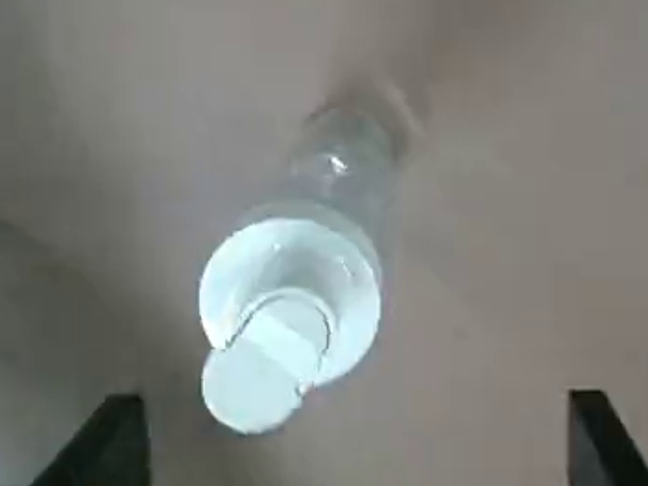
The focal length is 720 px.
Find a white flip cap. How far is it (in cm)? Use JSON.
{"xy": [257, 381], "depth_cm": 20.4}
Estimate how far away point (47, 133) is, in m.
0.45
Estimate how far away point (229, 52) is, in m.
0.44
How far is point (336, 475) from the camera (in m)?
0.50
